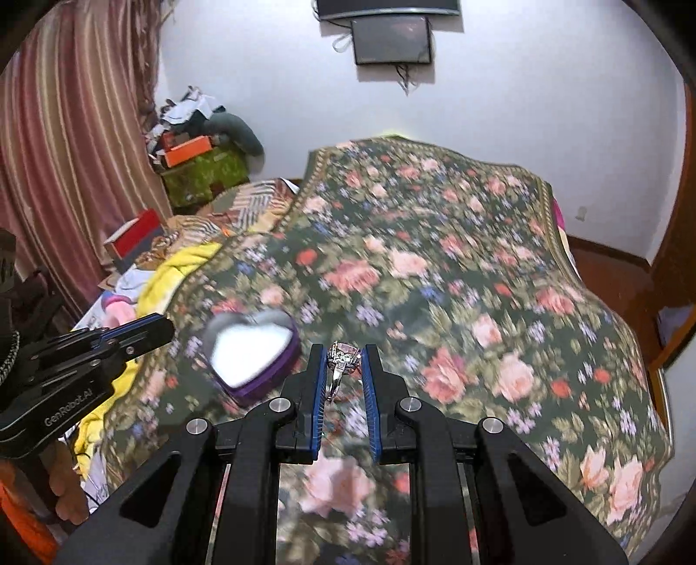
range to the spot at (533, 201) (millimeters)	586
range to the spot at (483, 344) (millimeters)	243
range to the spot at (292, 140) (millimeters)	1484
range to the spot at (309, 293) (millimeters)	321
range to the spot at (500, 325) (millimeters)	251
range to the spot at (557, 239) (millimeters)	535
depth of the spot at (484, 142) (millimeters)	1146
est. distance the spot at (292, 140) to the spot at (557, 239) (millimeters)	1512
